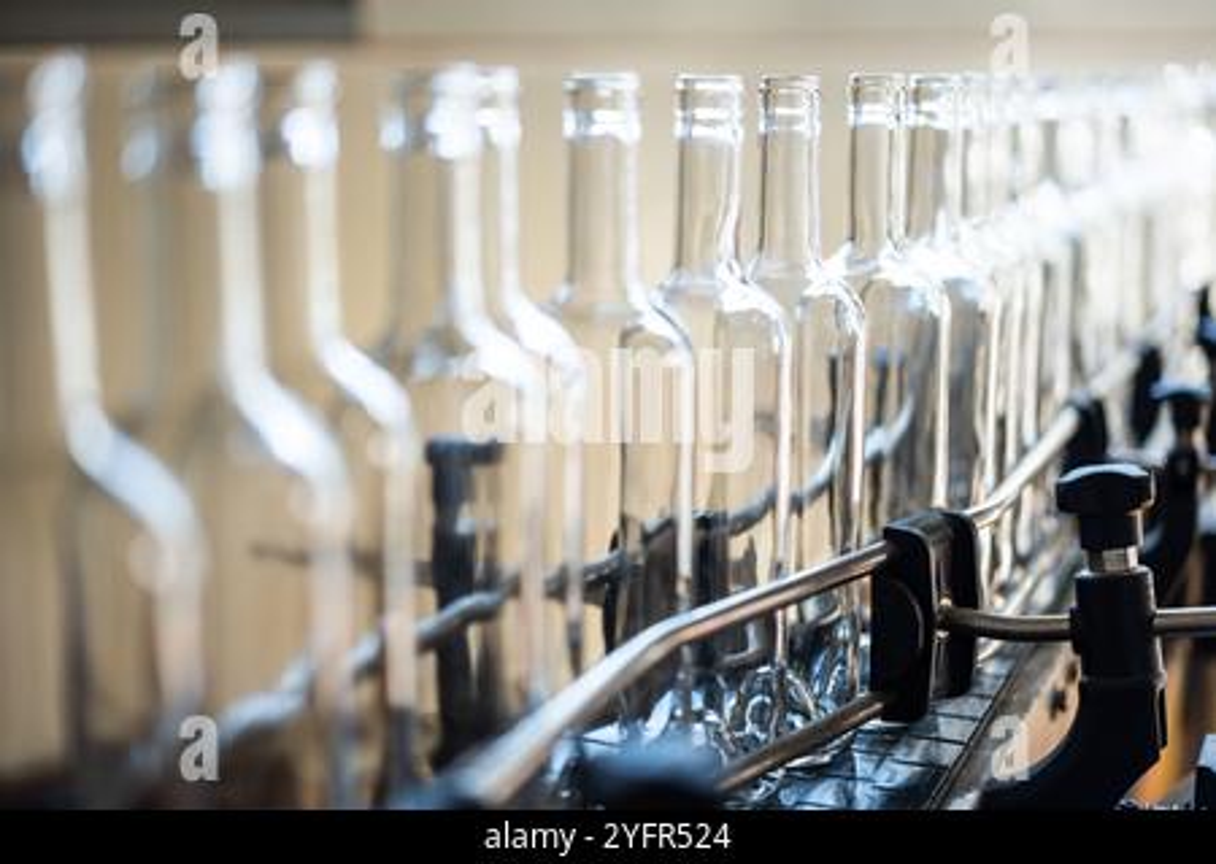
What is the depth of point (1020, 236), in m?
0.684
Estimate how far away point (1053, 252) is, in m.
0.765
